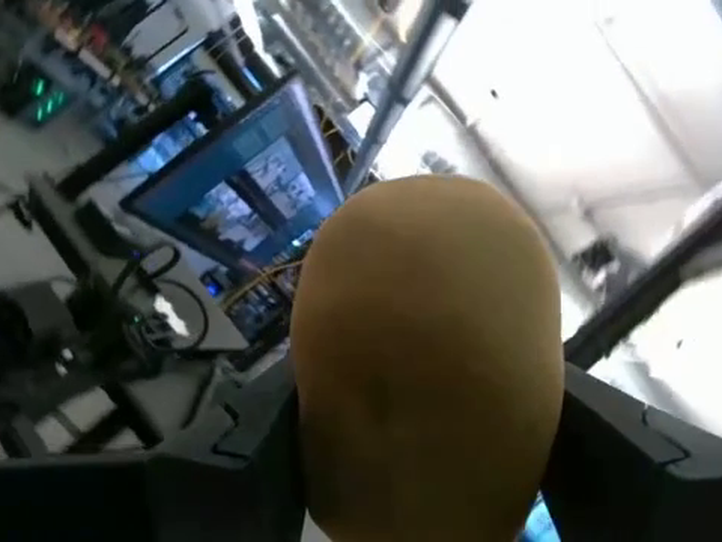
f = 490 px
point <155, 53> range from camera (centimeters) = 510
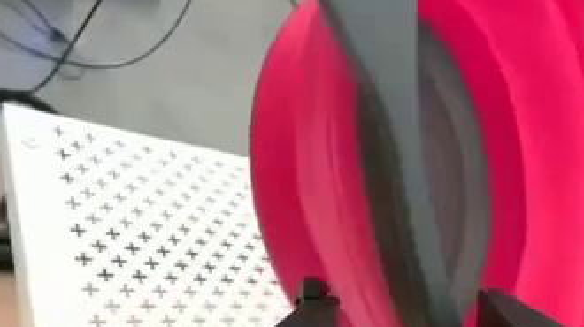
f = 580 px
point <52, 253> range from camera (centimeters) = 25
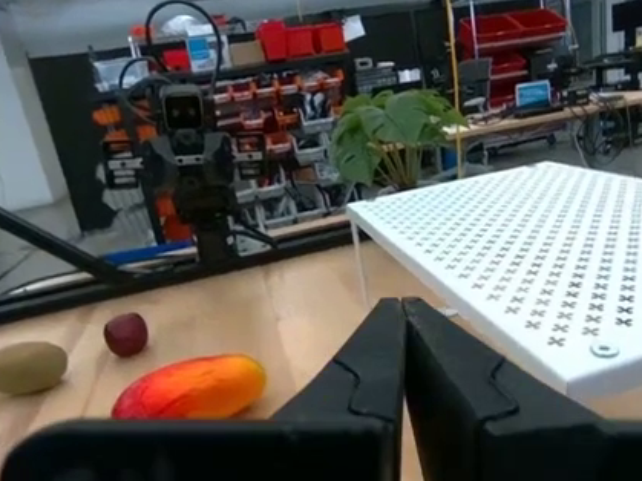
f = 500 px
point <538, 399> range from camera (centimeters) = 6
